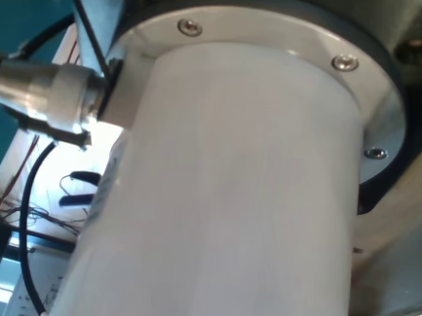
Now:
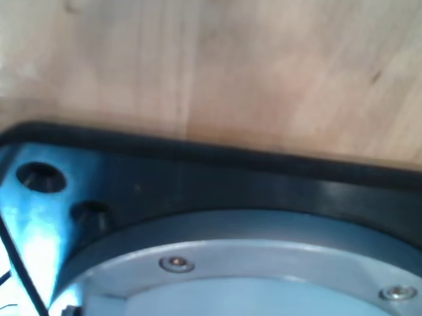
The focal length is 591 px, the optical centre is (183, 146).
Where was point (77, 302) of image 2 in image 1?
[121, 56]
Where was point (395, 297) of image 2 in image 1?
[343, 67]
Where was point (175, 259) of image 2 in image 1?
[189, 23]
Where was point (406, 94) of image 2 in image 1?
out of view
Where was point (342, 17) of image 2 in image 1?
out of view
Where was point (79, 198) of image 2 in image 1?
out of view
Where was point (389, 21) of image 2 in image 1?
out of view
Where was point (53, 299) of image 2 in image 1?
[104, 53]
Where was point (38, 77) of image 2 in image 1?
out of view
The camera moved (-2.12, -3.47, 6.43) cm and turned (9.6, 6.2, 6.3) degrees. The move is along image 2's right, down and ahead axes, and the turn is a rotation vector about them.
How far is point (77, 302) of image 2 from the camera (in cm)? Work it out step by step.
Match in image 1: (121, 56)
Lens distortion: small
Corrected for the turn = (121, 56) rotated by (-9.6, -6.2, -6.3) degrees = (52, 166)
Disparity in y = 166 - 302 = -136 px
Pixels from centre = 166 - 146 = 20 px
Depth = (focal length * move down - pixels from centre * move ahead) / disparity = (591 * (-3.47) - 20 * 6.43) / (-136) = (-2050.77 - 128.6) / (-136) = -2179.37 / (-136) = 16.0 cm
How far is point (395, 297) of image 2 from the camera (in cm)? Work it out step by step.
Match in image 1: (343, 67)
Lens distortion: small
Corrected for the turn = (343, 67) rotated by (-9.6, -6.2, -6.3) degrees = (271, 154)
Disparity in y = 154 - 297 = -143 px
Pixels from centre = 154 - 146 = 8 px
Depth = (focal length * move down - pixels from centre * move ahead) / disparity = (591 * (-3.47) - 8 * 6.43) / (-143) = (-2050.77 - 51.44) / (-143) = -2102.21 / (-143) = 14.7 cm
